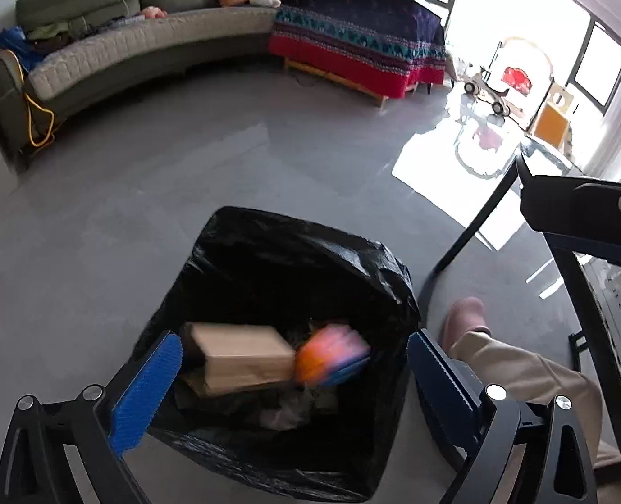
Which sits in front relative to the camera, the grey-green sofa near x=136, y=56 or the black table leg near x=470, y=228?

The black table leg sits closer.

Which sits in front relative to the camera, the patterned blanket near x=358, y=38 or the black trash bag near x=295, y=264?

The black trash bag sits closer.

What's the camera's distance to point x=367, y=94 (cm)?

Approximately 141 centimeters.

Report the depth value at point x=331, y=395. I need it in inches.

It's about 16 inches away.

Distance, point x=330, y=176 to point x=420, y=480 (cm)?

Around 85 centimeters.

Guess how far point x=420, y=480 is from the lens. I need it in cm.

Around 38 centimeters.

